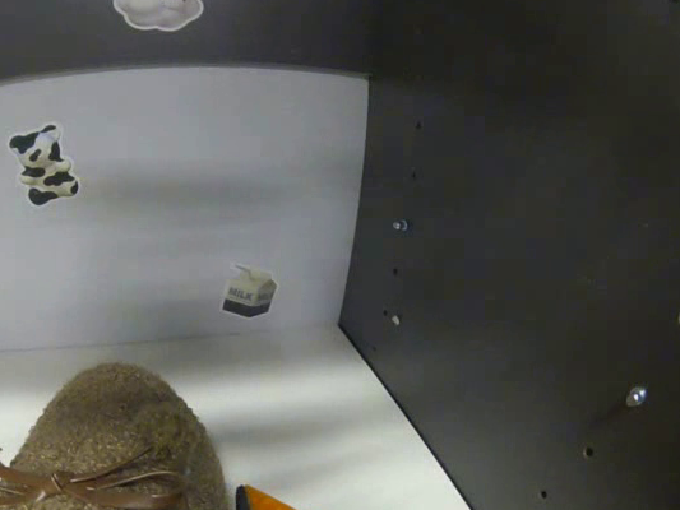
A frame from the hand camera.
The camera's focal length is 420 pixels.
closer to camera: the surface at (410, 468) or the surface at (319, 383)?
Of the two, the surface at (410, 468) and the surface at (319, 383), the one nearest the camera is the surface at (410, 468).
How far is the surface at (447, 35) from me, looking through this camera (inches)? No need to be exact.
The estimated depth of the surface at (447, 35) from the camera is 7 in.
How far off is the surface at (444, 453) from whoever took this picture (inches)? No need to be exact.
From the viewpoint of this photo, the surface at (444, 453) is 8 in away.
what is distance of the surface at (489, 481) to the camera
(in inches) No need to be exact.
In this image, the depth of the surface at (489, 481) is roughly 7 in.
